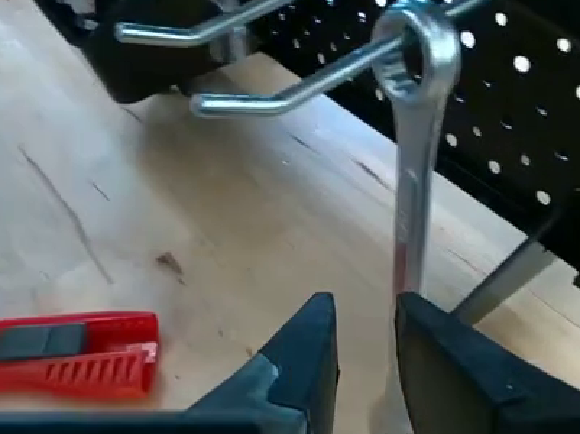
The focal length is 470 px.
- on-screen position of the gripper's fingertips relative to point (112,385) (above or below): above
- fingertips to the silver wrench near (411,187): 31 mm
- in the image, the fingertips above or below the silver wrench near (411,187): below
